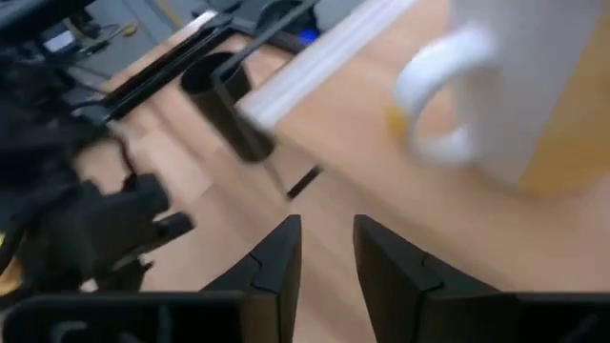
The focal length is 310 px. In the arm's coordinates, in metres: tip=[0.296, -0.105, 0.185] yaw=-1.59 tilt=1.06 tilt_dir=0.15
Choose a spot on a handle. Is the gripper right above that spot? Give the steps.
Handle: at (460, 53)
Spot straight below the gripper: (356, 279)
Error right in the image ~ 0.051 m
Error up in the image ~ 0.037 m
Image right, in the arm's axes = (cos(yaw), sin(yaw)) = (cos(-1.59), sin(-1.59)) = (-0.019, -1.000)
Image up, in the arm's axes = (-sin(yaw), cos(yaw)) = (1.000, -0.019)
Move = error right * image right + error up * image up = 0.051 * (-0.019, -1.000) + 0.037 * (1.000, -0.019) = (0.036, -0.052) m
New position = tip + move = (0.296, -0.105) + (0.036, -0.052) = (0.332, -0.157) m
Length of the move = sqrt(0.036**2 + (-0.052)**2) = 0.063 m
Lined up (within 0.02 m)? 0.063 >= 0.02, so no
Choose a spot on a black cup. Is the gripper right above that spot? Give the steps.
Black cup: at (197, 85)
Spot straight below the gripper: (356, 279)
Error right in the image ~ -0.165 m
Error up in the image ~ 0.256 m
Image right, in the arm's axes = (cos(yaw), sin(yaw)) = (cos(-1.59), sin(-1.59)) = (-0.019, -1.000)
Image up, in the arm's axes = (-sin(yaw), cos(yaw)) = (1.000, -0.019)
Move = error right * image right + error up * image up = -0.165 * (-0.019, -1.000) + 0.256 * (1.000, -0.019) = (0.259, 0.160) m
New position = tip + move = (0.296, -0.105) + (0.259, 0.160) = (0.555, 0.055) m
Length of the move = sqrt(0.259**2 + 0.160**2) = 0.304 m
Lined up (within 0.02 m)? 0.304 >= 0.02, so no
